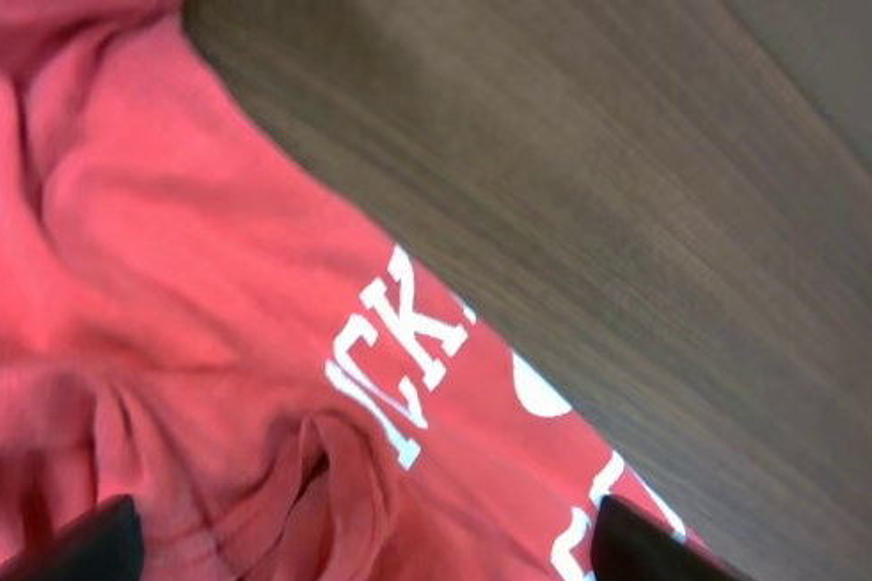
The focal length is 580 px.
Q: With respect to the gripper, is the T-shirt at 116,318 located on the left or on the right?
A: left
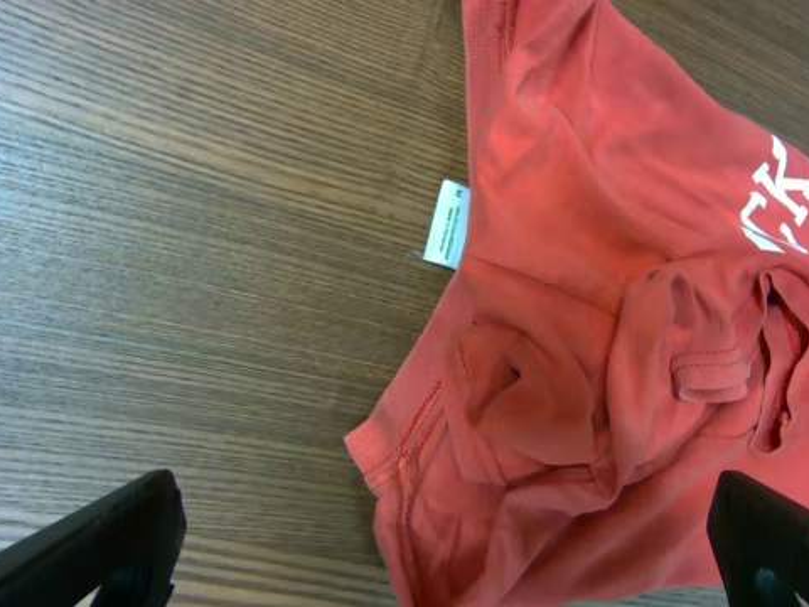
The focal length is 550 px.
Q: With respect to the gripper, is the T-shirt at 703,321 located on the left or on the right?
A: right
